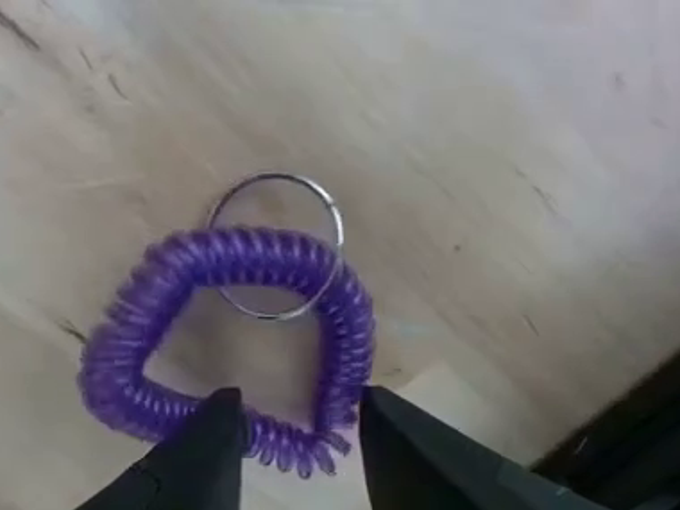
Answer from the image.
Where does the purple spring keychain at pixel (235, 256) sit, left or right, with respect to the gripper?
left
I want to know how far the purple spring keychain at pixel (235, 256) is from the camera.
around 0.096 m
